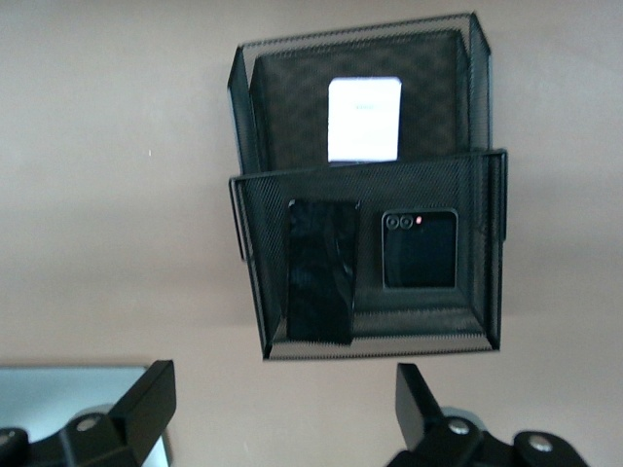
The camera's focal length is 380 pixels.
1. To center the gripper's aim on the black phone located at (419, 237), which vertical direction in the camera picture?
up
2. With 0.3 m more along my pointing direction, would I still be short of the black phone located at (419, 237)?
No.
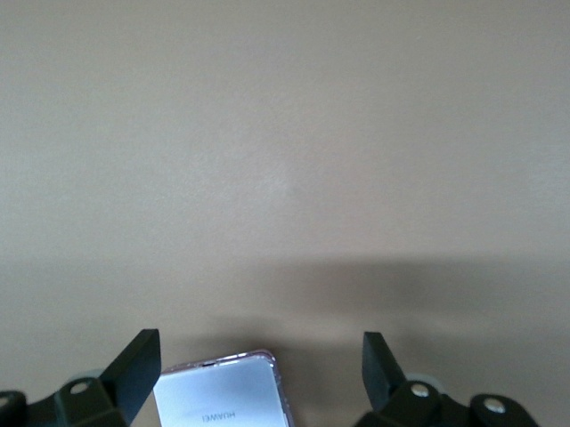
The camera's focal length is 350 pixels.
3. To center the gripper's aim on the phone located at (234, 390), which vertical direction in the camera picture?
down
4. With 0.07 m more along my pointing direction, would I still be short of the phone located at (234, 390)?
No.
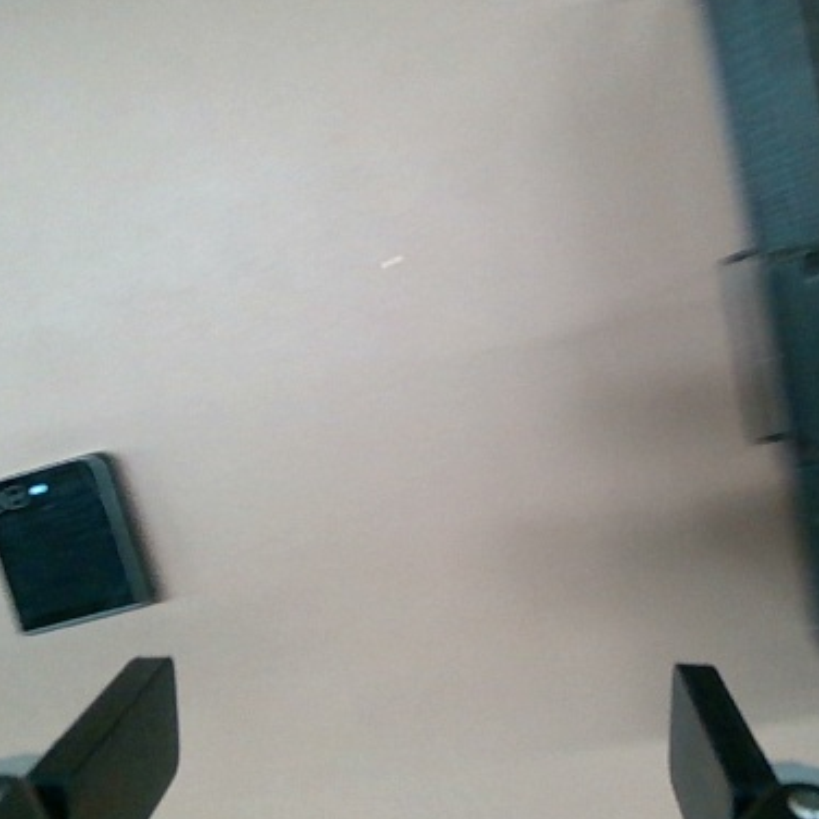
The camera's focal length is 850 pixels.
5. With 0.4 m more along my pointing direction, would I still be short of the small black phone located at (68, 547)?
No.
